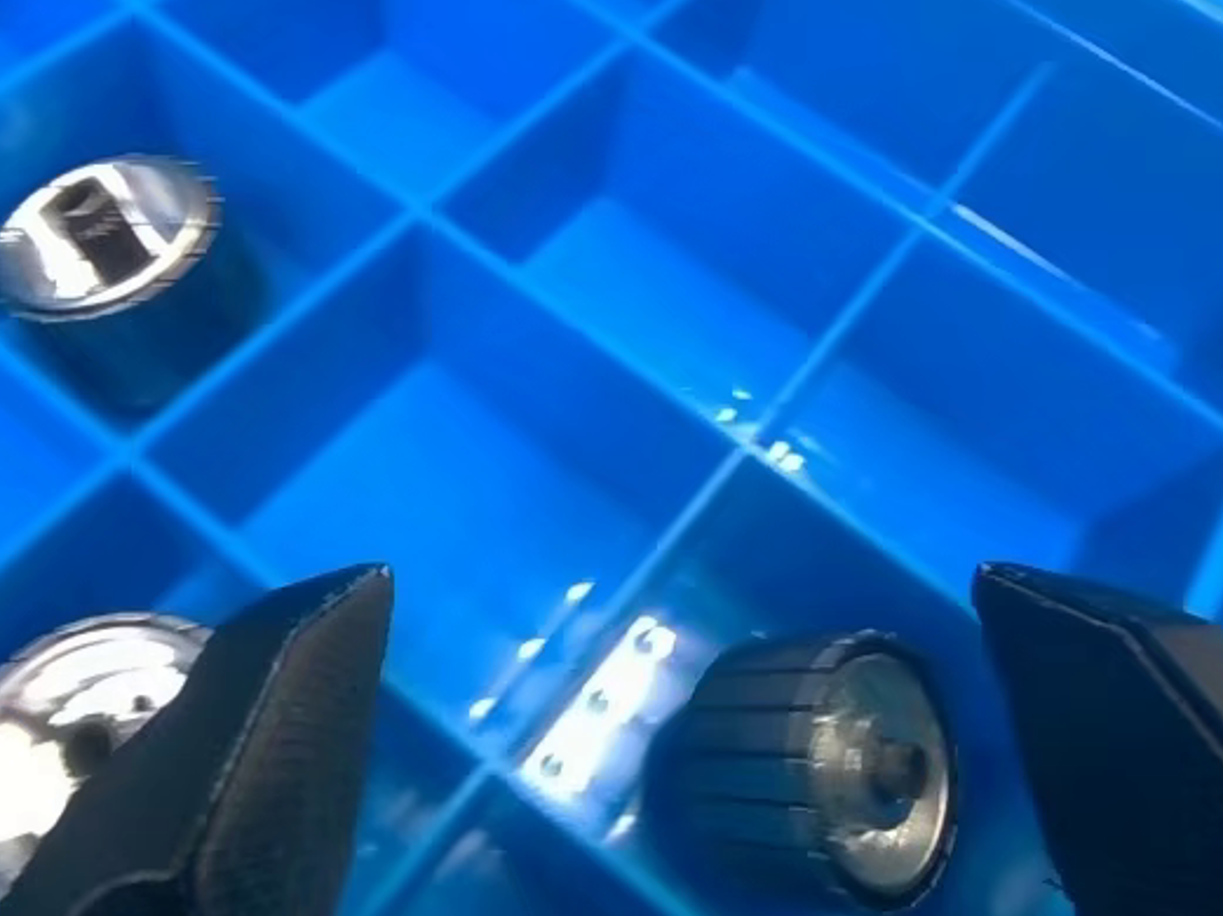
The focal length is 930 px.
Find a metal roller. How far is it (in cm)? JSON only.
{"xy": [818, 766], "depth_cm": 10.4}
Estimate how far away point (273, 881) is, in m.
0.067
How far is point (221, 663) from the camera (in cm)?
7.4
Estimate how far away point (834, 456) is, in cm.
15.5
